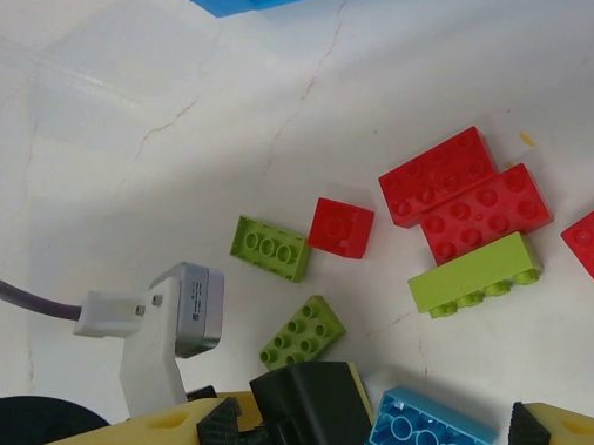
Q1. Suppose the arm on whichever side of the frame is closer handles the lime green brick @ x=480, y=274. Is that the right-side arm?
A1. yes

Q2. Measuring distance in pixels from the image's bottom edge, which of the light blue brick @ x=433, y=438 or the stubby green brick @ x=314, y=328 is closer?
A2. the light blue brick

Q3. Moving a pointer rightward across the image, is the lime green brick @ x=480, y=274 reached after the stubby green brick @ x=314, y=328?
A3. yes

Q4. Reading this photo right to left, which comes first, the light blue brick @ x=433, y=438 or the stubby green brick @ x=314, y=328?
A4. the light blue brick

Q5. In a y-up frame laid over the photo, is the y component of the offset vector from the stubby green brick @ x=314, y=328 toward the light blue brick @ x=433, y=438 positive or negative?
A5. negative

